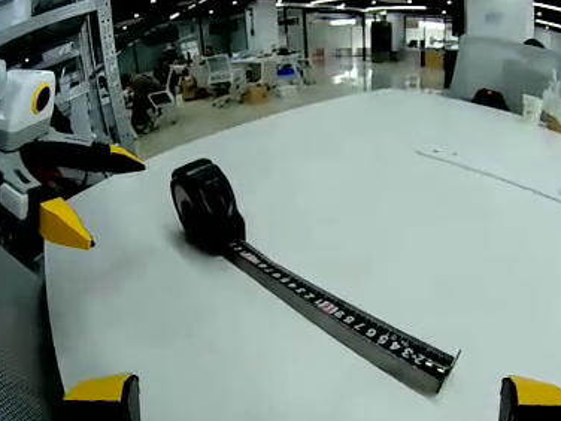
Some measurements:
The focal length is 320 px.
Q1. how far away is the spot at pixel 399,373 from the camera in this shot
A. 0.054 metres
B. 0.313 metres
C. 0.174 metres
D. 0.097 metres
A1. C

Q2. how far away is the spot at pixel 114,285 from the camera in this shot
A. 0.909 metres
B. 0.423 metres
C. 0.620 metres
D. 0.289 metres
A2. D

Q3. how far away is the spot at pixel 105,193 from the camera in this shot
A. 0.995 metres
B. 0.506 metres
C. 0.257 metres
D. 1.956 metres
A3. B

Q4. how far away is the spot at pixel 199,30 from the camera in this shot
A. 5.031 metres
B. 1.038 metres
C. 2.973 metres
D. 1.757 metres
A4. A

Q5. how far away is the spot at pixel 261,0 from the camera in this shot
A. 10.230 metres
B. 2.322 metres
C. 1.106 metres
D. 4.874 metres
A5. D

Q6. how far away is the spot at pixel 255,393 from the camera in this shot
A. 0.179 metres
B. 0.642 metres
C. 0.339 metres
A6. A

